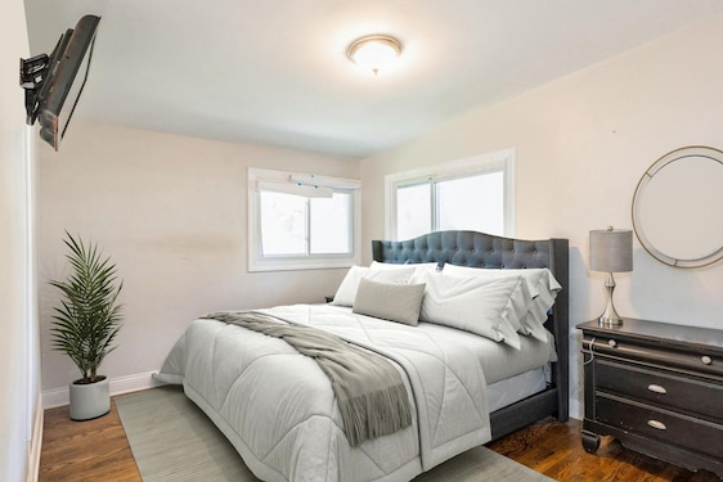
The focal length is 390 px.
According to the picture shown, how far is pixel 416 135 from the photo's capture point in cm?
417

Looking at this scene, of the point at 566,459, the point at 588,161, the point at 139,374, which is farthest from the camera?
the point at 139,374

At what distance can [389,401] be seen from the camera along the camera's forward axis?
5.93ft

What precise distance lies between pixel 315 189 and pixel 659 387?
353 cm

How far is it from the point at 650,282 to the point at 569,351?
0.74 meters

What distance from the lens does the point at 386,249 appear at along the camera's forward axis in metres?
4.43

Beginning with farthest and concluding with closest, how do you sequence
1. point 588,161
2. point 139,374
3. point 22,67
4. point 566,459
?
1. point 139,374
2. point 588,161
3. point 566,459
4. point 22,67

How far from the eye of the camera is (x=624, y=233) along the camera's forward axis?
243cm

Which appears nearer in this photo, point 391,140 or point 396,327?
point 396,327

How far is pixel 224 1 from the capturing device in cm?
191

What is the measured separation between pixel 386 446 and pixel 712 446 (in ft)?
5.29

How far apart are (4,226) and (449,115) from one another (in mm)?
3235

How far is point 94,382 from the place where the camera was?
2.94 m

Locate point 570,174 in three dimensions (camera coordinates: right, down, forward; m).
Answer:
(1.54, -0.49, 2.94)

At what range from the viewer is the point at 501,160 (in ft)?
11.2

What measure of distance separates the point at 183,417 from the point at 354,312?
1508mm

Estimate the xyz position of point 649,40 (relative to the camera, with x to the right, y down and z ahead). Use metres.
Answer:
(1.77, -1.24, 2.48)

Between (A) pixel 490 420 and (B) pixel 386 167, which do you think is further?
(B) pixel 386 167

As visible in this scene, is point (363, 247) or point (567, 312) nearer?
point (567, 312)

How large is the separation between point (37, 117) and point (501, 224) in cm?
319

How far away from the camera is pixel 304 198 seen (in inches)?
183

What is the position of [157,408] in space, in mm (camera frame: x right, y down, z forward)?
(-1616, 1324, 3058)

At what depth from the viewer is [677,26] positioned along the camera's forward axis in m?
2.33
